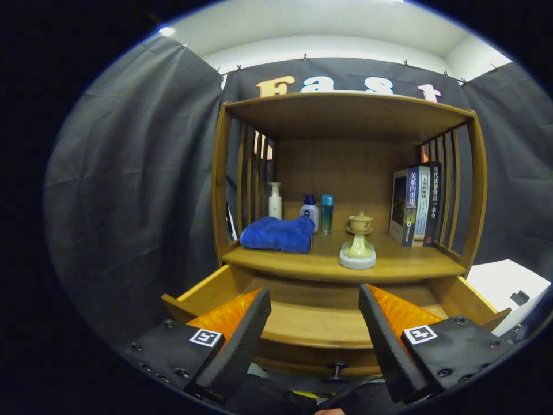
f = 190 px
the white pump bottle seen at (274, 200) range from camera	638 mm.
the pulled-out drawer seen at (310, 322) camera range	320 mm.
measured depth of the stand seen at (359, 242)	348 mm.
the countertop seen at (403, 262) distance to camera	327 mm.
